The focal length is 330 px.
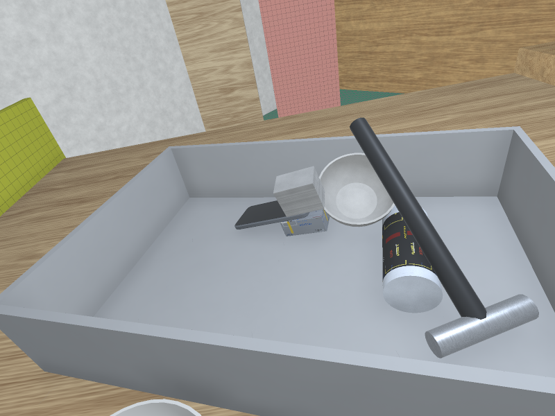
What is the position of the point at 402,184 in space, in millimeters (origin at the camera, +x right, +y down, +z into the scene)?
(154, -30, 404)

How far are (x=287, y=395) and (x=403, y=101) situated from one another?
918 millimetres

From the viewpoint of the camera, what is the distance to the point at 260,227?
22.91 inches

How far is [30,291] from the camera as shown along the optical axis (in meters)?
0.387

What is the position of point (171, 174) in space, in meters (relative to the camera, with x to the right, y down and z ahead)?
(-0.210, -0.067, 0.648)

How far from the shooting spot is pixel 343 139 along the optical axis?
1.800ft

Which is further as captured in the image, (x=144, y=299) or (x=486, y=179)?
(x=486, y=179)

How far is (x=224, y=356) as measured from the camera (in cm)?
27.3

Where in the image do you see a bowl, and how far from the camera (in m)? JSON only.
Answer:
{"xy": [354, 191], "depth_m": 0.519}

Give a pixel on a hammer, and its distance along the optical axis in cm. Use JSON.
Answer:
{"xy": [443, 263], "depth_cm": 35.8}

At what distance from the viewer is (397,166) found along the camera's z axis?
55.2cm

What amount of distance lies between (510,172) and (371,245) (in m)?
0.231

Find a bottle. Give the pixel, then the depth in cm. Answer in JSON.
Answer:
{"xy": [406, 269], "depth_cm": 36.6}

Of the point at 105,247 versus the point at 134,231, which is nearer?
the point at 105,247

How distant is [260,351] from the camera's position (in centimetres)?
25.5

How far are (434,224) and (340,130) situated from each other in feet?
1.450

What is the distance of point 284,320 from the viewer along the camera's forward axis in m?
0.413

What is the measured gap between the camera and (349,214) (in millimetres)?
504

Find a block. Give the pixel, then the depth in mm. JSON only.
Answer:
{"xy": [300, 192], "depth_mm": 436}

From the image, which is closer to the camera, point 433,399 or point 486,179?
point 433,399

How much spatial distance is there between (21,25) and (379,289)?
9.233 feet
